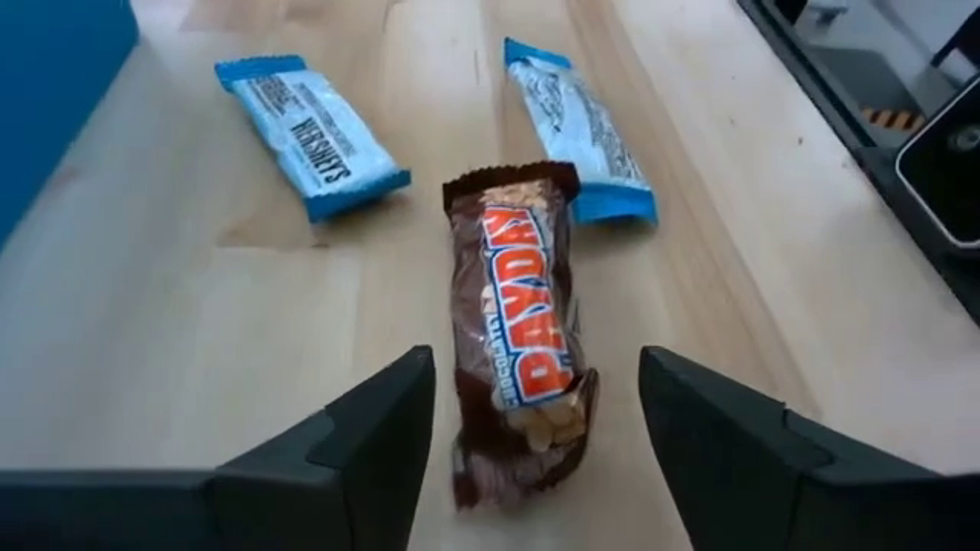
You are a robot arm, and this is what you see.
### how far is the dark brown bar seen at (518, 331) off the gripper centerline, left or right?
0.5 cm left

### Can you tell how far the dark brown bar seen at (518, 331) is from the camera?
10.8 cm

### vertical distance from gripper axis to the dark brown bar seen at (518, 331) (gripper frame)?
0.8 cm up

